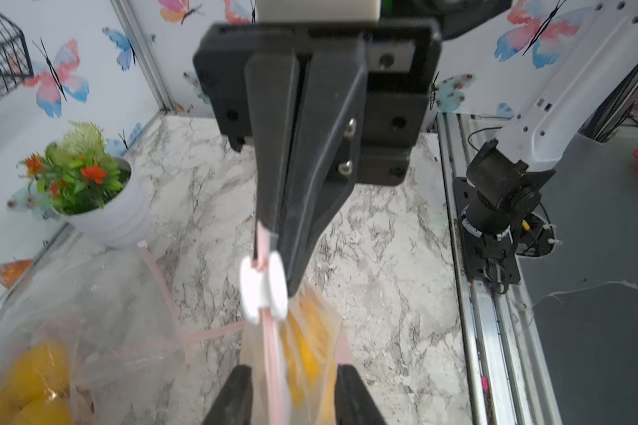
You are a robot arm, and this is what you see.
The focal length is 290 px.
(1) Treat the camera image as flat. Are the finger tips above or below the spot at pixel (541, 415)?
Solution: above
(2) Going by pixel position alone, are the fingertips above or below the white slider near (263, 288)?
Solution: below
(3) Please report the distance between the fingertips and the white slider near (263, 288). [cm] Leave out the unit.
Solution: 3.2
